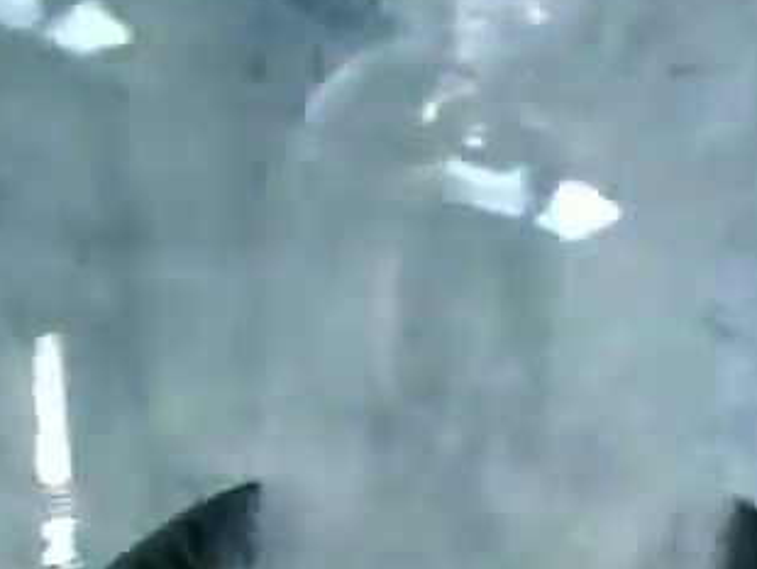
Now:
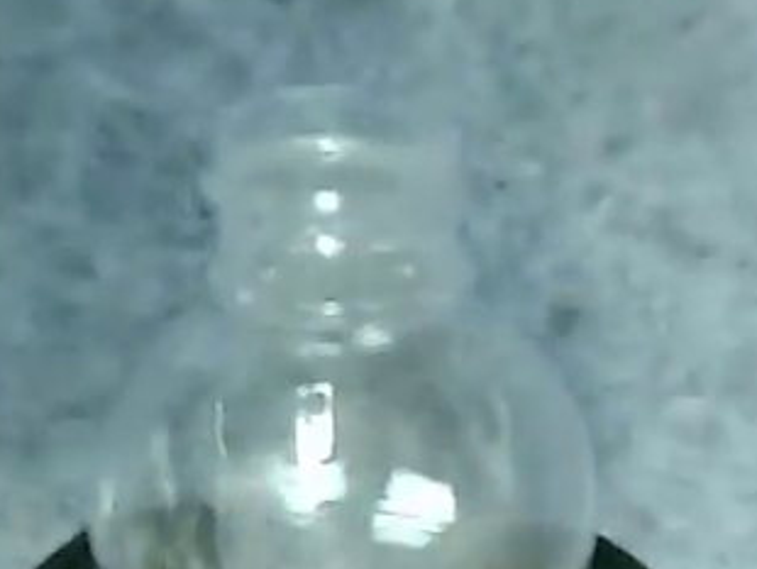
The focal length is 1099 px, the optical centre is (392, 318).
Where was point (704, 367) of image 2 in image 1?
[725, 421]
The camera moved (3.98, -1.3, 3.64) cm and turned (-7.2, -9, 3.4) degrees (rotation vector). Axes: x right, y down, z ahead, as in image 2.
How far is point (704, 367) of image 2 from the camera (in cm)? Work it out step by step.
Match in image 1: (725, 421)
Lens distortion: small
With the camera's turn undone = (725, 421) rotated by (7.2, 9, -3.4) degrees = (925, 258)
Parallax in x = 925 - 704 = 221 px
Pixels from centre = 925 - 392 = 533 px
Depth = (focal length * move right - pixels from centre * move ahead) / parallax = (1099 * 3.98 - 533 * 3.64) / 221 = (4374.02 - 1940.12) / 221 = 2433.9 / 221 = 11.0 cm
